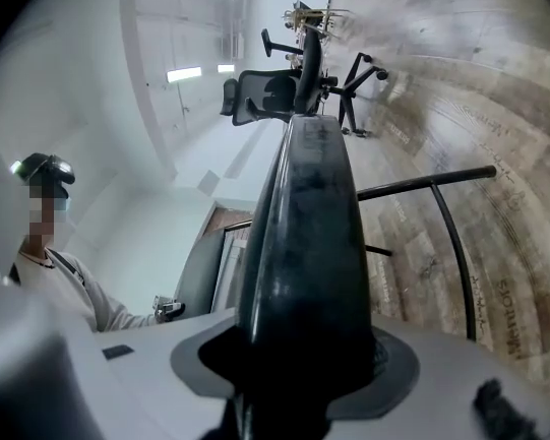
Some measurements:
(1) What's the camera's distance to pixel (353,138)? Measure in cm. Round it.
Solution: 107
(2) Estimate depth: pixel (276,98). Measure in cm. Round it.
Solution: 110
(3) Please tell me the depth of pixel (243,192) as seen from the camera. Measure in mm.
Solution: 2134
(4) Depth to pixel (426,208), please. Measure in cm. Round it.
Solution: 35
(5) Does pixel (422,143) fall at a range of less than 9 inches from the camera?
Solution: nope
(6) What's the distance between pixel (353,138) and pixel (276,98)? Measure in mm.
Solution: 707
